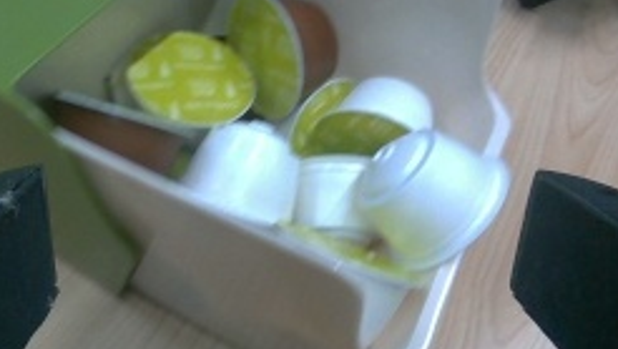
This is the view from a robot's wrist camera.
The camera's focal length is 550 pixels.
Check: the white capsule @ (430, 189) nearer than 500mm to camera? yes
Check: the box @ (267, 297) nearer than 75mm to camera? no
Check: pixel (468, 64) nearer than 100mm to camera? no
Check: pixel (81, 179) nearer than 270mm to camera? yes
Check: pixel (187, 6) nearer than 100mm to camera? no
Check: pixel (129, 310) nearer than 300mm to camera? yes
